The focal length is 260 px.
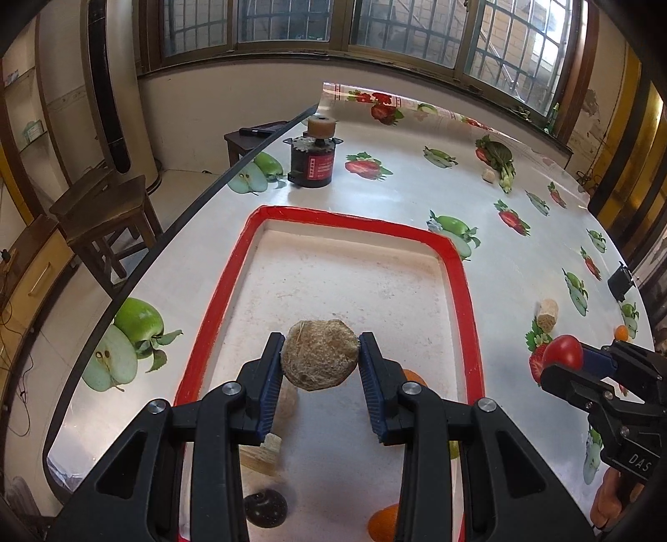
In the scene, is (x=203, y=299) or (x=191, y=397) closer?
(x=191, y=397)

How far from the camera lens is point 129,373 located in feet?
0.49

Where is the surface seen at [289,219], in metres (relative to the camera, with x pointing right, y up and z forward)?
(-0.032, 0.054, 0.255)

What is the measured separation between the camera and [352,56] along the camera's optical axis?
92.9 centimetres

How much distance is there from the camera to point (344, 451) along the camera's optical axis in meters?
0.14

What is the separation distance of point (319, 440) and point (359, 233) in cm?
19.3

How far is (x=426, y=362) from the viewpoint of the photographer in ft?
0.62

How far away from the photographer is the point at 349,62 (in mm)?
944

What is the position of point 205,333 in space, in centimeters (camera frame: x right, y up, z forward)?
(-8.1, -4.2, 16.4)

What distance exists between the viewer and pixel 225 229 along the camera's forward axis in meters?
0.25

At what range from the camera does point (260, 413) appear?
7.1 cm

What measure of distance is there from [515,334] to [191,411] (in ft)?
0.95

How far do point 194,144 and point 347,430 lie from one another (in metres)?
1.93

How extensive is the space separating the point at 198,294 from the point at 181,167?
1975 millimetres

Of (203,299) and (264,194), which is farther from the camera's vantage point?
(264,194)

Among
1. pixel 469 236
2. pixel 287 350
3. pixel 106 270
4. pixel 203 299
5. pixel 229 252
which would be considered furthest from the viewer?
pixel 106 270

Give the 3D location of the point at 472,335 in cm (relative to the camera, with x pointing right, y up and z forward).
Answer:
(12.5, -5.1, 18.1)

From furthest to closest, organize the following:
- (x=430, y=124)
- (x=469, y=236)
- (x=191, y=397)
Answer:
(x=430, y=124) → (x=469, y=236) → (x=191, y=397)

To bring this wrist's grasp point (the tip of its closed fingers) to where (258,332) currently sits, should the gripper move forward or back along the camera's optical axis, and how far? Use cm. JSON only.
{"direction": "forward", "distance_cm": 6.5}

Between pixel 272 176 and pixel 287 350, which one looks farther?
pixel 272 176

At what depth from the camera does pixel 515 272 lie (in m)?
0.27

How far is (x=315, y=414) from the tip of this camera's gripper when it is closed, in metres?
0.07

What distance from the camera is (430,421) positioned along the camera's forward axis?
0.199 feet

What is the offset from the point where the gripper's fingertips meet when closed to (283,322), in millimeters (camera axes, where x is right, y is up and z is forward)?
(-30, -4, 72)

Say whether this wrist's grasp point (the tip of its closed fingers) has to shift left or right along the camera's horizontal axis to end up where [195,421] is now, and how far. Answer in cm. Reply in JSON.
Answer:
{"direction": "left", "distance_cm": 4.0}

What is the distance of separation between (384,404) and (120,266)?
1.42 m

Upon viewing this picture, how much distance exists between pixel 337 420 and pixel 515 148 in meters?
0.69
